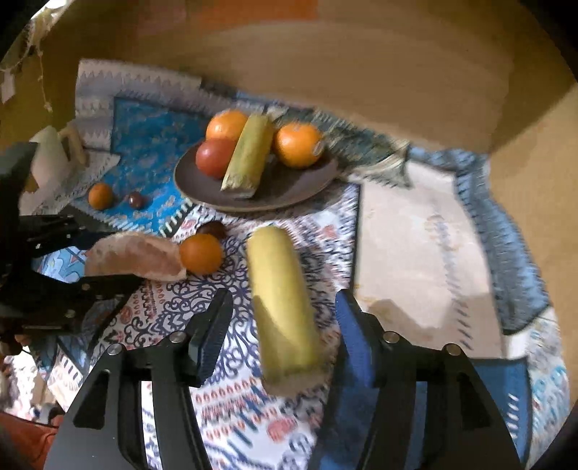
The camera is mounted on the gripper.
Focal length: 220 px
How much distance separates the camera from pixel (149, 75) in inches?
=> 8.8 inches.
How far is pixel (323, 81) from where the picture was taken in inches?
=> 10.9 inches.
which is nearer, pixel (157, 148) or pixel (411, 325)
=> Pixel (411, 325).
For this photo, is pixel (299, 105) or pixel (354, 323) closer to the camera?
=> Pixel (354, 323).
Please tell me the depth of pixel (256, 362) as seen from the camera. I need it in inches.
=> 4.7 inches.
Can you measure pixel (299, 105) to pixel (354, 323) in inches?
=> 13.6 inches.
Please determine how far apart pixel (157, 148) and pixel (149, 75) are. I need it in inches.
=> 5.2 inches.
